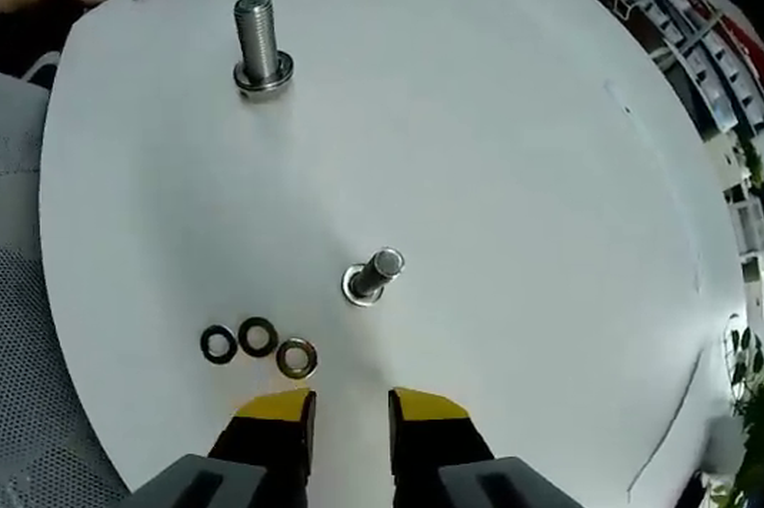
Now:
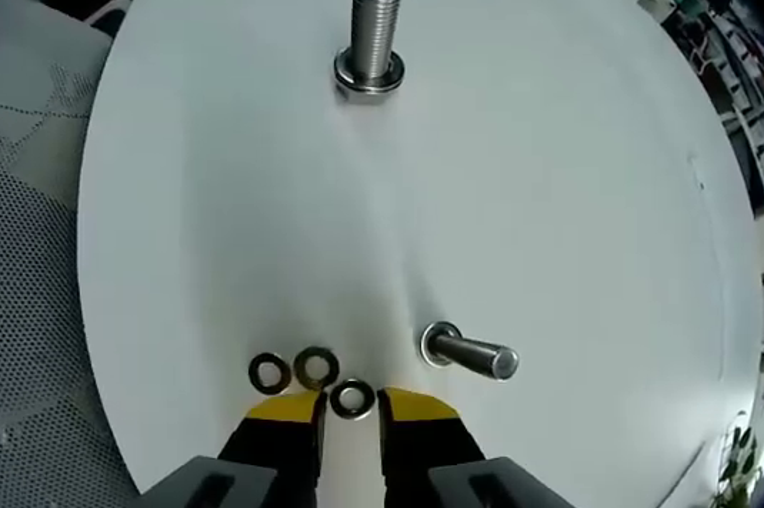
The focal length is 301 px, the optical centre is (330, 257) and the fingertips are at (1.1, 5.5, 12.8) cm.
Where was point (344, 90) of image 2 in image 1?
[245, 92]
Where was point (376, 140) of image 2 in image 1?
[282, 128]
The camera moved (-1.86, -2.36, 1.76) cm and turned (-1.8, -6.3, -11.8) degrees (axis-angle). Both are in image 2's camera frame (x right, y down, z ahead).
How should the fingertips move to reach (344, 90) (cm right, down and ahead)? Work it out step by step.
In image 1: (245, 92)
Lens distortion: too large to triangulate
Estimated depth ~ 13.9 cm
Right of the camera ~ 0.7 cm
Down from the camera ~ -8.6 cm
Offset = (right, down, depth) - fingertips = (0.7, -8.6, 13.9) - (1.1, 5.5, 12.8) = (-0.4, -14.1, 1.1) cm
Would the fingertips close on that exact spot? no
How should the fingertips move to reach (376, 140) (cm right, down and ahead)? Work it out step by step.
In image 1: (282, 128)
Lens distortion: too large to triangulate
Estimated depth ~ 14.5 cm
Right of the camera ~ 2.3 cm
Down from the camera ~ -6.0 cm
Offset = (right, down, depth) - fingertips = (2.3, -6.0, 14.5) - (1.1, 5.5, 12.8) = (1.2, -11.5, 1.7) cm
Would the fingertips close on that exact spot? no
